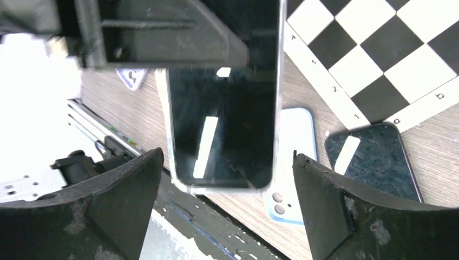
Centering the tool tip on the phone case at pixel (297, 139) calls for a sideways translation of 83 mm right.
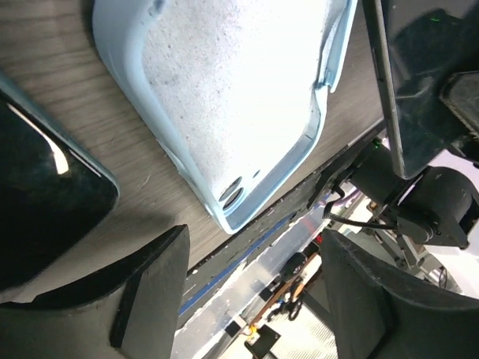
Centering the tool tip on the phone at pixel (21, 192) calls for a sideways translation of 41 mm left.
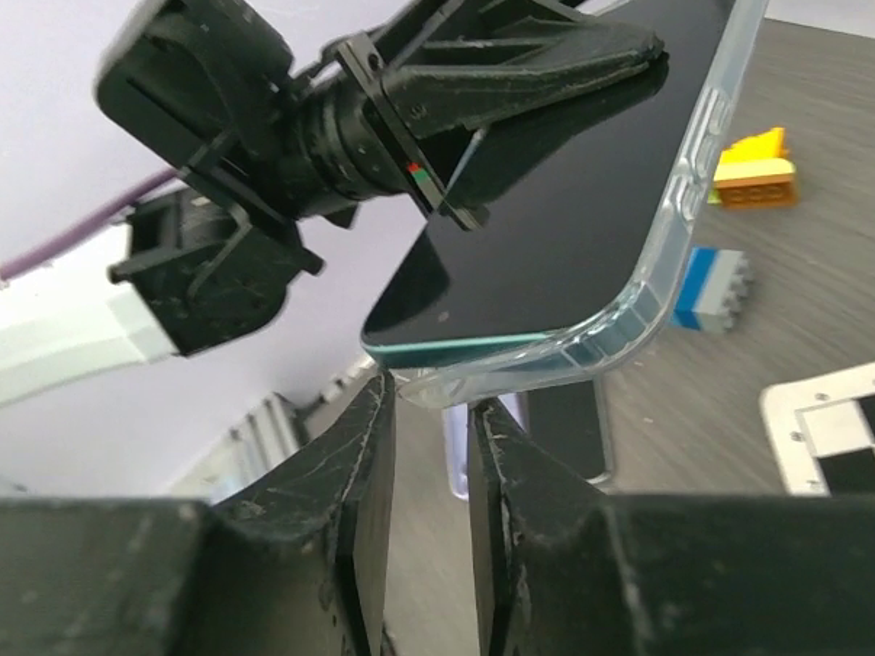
Centering the tool tip on the phone at pixel (502, 282) calls for a sideways translation of 14 mm right.
